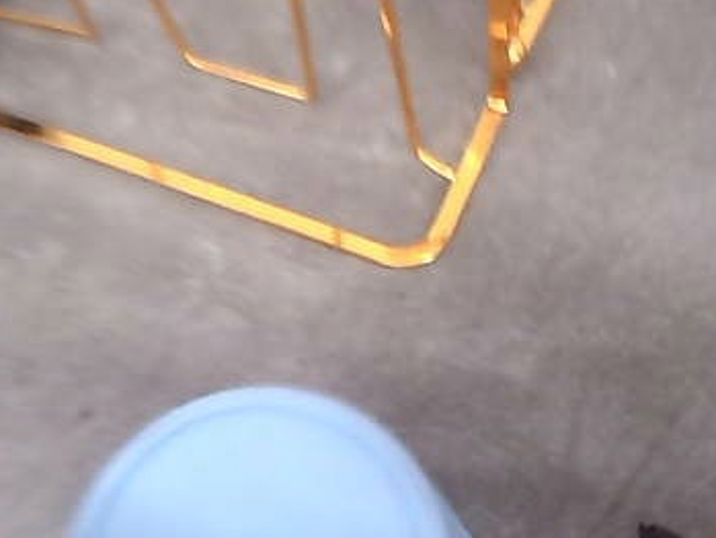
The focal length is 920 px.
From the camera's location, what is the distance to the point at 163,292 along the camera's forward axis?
0.27m

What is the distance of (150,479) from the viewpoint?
135 millimetres

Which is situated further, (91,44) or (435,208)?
(91,44)

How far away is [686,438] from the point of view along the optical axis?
23.8 centimetres

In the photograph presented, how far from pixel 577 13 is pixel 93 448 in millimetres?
198

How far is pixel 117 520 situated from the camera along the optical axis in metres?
0.13

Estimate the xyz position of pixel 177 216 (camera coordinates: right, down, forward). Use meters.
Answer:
(-0.055, -0.016, 0.282)

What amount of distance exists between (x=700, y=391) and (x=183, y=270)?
0.478ft

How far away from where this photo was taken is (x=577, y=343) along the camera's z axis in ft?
0.83

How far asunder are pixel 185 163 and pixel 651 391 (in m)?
0.15

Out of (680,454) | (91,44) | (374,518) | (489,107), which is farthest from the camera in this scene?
(91,44)

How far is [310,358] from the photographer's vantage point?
0.26 m

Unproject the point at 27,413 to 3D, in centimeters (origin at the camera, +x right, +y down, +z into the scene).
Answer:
(-9.4, 4.1, 25.6)

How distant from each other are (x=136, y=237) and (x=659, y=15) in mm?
173

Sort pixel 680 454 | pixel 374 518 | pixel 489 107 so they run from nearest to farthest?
pixel 374 518 → pixel 680 454 → pixel 489 107

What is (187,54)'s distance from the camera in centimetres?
30.7

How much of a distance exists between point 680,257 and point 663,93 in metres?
0.05

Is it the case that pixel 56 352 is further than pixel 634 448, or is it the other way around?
pixel 56 352

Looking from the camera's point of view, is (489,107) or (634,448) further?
(489,107)

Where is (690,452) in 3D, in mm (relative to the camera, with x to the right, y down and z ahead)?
(83, 46, 237)

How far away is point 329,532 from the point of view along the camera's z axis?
0.13m

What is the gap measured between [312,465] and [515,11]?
6.75 inches

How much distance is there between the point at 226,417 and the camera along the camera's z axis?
13.8cm
